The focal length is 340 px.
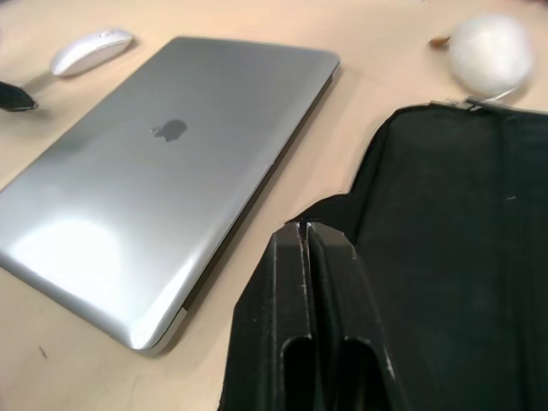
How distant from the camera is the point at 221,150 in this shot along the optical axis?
0.260 metres

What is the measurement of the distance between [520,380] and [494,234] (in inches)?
3.02

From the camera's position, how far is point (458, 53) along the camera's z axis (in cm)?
29.1

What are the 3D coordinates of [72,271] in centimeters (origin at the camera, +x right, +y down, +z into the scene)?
(-12.9, 4.2, 21.2)

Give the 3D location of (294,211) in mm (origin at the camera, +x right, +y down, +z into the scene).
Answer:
(14, 4, 232)

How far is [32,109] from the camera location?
13.91 inches

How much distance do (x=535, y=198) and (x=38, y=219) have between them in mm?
335

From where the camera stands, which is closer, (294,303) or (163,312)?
(294,303)

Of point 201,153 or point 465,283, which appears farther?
point 201,153

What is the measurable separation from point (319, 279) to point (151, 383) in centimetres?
14.8

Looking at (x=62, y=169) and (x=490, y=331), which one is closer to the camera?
(x=490, y=331)

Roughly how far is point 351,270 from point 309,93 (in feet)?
0.811

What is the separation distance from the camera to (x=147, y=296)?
0.193 meters

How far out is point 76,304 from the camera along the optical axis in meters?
0.201

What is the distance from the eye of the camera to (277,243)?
0.079 meters

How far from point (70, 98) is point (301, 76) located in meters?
0.255

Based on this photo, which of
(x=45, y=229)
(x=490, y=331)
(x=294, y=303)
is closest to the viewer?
(x=294, y=303)

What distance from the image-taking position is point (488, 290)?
6.82 inches

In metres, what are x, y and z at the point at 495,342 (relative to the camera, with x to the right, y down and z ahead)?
(0.106, 0.065, 0.159)

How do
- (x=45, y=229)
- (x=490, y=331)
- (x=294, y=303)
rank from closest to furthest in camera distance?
(x=294, y=303) < (x=490, y=331) < (x=45, y=229)

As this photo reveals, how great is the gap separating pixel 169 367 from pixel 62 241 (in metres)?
0.120

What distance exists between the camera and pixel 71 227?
234mm

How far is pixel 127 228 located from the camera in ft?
0.736
